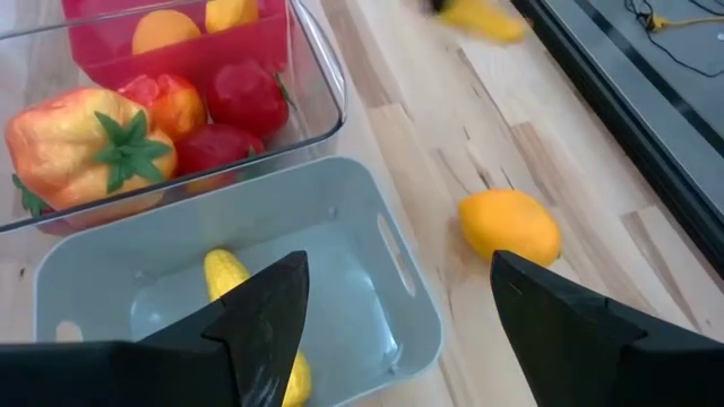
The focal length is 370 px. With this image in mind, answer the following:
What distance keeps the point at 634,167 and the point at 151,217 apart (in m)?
0.402

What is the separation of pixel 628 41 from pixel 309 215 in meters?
2.152

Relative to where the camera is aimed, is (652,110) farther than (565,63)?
Yes

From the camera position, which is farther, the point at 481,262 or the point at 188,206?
the point at 481,262

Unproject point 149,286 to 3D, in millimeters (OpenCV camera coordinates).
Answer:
(-159, 58, 269)

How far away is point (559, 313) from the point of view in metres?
0.074

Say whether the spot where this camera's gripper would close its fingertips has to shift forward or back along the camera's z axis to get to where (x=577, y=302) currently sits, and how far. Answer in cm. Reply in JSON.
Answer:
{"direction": "back", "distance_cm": 3.7}

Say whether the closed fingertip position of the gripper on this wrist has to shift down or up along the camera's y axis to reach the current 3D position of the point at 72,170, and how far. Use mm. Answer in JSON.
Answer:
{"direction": "up", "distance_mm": 38}

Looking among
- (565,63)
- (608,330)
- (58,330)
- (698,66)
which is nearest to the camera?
(608,330)

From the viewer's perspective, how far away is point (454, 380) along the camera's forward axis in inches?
10.00

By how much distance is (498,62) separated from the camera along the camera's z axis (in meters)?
0.397

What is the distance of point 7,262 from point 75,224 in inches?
5.39

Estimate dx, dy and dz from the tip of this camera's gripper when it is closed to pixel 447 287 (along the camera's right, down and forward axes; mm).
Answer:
(53, 43, 174)

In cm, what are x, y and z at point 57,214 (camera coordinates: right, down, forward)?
(-15.9, 0.3, 18.7)

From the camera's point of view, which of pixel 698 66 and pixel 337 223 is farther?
pixel 698 66

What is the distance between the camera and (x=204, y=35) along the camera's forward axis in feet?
0.984

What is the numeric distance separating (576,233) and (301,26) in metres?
0.276

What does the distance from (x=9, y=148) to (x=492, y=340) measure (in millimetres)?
317

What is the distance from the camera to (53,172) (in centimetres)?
18.6

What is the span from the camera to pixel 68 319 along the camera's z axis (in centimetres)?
20.6

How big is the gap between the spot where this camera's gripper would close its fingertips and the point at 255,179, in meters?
0.140

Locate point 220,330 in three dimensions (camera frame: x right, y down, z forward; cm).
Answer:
(-2.5, 2.1, 6.2)

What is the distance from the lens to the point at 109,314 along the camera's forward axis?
24.0 cm

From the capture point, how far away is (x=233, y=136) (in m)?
0.262

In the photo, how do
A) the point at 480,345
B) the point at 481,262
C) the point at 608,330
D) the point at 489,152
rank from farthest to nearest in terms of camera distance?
the point at 489,152 → the point at 481,262 → the point at 480,345 → the point at 608,330

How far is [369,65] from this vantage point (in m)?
0.388

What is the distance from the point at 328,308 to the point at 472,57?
1.010 ft
